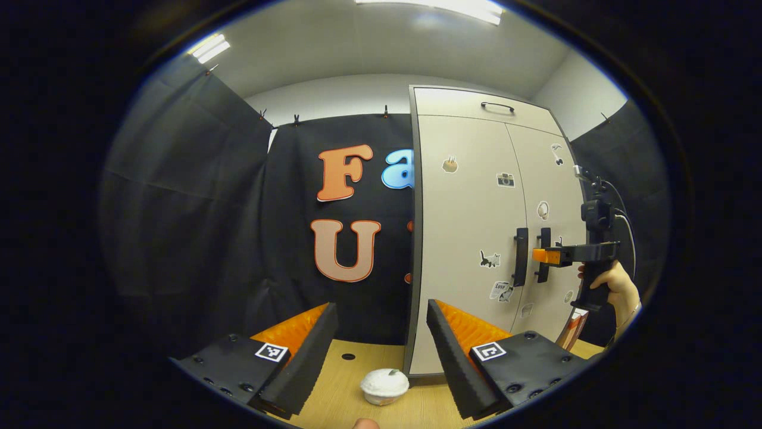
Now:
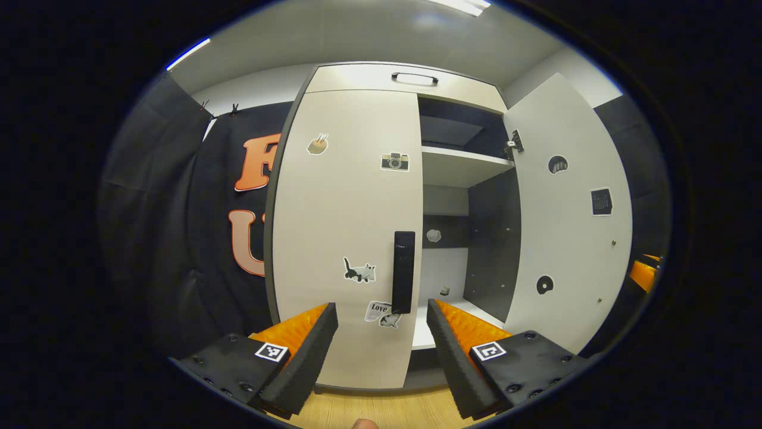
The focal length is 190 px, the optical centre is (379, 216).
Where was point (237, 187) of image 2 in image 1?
[319, 197]
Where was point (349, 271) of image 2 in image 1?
[483, 261]
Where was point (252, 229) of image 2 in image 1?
[339, 238]
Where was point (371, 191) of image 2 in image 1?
[495, 202]
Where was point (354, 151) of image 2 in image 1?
[478, 172]
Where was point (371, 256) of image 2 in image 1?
[498, 249]
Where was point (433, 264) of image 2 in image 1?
hidden
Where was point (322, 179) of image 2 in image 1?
[460, 193]
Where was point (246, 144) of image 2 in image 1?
[322, 155]
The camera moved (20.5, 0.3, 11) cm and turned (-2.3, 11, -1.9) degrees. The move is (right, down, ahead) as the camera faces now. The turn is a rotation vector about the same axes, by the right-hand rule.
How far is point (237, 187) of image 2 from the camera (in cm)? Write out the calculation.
Match in image 1: (319, 197)
Lens distortion: too large to triangulate
Depth by eye ≈ 69.0 cm
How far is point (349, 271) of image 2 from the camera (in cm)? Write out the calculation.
Match in image 1: (483, 261)
Lens distortion: too large to triangulate
Depth by eye ≈ 30.0 cm
